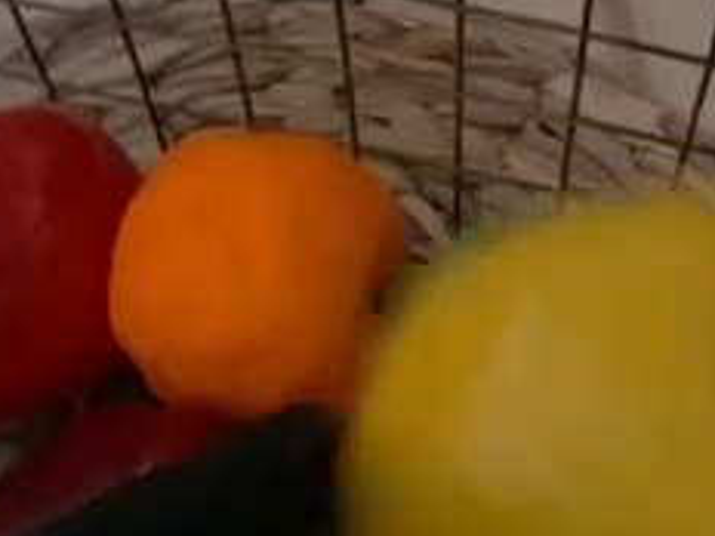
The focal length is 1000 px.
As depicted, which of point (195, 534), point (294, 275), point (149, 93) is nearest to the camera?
point (195, 534)

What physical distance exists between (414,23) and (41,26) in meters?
0.117

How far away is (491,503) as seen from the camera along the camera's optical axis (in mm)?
92

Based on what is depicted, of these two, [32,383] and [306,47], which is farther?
[306,47]

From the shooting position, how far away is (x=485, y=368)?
0.318 feet

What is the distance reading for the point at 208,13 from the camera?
0.348 metres

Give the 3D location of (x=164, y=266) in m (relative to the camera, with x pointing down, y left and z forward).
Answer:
(0.000, 0.039, 0.231)

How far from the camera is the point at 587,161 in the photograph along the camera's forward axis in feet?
1.008

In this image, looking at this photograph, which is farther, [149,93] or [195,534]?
[149,93]

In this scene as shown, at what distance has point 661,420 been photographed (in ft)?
0.289

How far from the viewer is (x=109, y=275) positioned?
9.78 inches

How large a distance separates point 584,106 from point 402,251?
0.329 ft

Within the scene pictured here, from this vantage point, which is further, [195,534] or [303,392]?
[303,392]

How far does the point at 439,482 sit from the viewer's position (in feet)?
0.316

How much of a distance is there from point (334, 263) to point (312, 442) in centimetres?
13.1

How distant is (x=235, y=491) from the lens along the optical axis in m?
0.088

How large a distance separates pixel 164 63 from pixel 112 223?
10.2 centimetres

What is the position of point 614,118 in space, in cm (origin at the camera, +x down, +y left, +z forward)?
(-4.9, -8.3, 31.5)

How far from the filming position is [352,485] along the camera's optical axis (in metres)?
0.108

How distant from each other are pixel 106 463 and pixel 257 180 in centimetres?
6.8

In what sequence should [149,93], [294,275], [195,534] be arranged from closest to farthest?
[195,534] → [294,275] → [149,93]

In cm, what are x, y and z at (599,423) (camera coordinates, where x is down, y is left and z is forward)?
(1.4, -2.2, 9.0)

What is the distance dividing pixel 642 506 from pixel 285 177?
0.163 metres
